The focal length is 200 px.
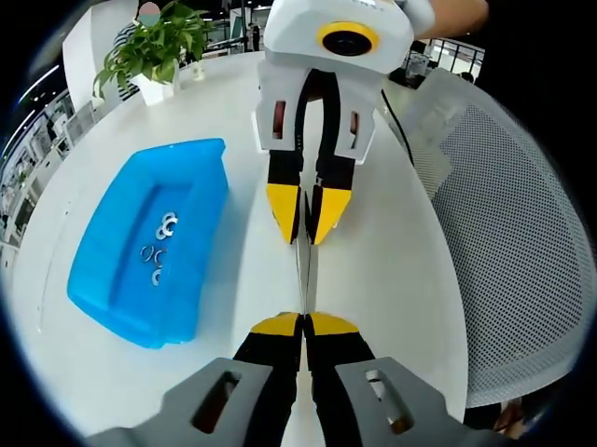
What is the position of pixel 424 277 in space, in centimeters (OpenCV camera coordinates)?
(10.6, 4.6, 14.2)

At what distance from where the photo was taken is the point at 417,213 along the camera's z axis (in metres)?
0.182

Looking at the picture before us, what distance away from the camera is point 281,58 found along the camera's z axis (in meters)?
0.084

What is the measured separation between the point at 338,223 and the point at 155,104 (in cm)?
65.0

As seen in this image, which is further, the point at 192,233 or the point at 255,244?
the point at 255,244

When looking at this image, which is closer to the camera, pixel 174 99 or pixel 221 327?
pixel 221 327

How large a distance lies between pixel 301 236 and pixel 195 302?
98 mm

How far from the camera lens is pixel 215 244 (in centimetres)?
15.2

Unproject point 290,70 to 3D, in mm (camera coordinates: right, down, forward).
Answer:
(-7, -96, 96)

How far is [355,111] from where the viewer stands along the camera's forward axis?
11.3cm

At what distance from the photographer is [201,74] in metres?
0.499

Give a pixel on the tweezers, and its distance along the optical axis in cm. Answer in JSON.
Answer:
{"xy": [303, 270], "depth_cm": 14.4}

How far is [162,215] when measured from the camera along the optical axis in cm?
16.4

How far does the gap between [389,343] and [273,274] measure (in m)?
0.101

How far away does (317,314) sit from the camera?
0.349ft

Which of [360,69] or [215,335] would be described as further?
[215,335]

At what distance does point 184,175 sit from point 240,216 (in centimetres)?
8.2

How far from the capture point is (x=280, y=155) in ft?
0.390
